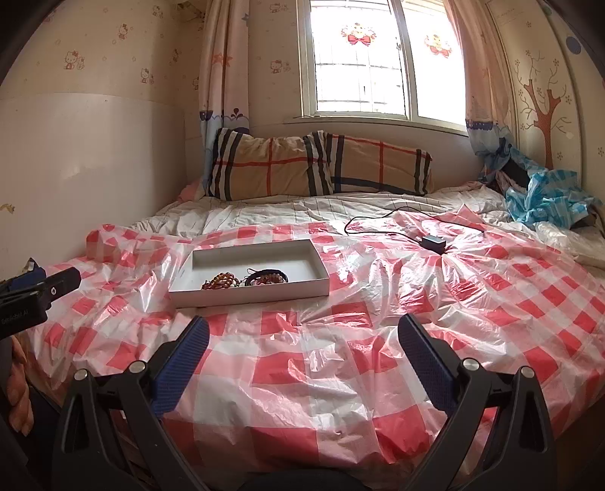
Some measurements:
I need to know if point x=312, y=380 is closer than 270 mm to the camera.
yes
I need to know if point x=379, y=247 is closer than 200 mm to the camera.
no
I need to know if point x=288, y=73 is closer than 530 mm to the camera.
no
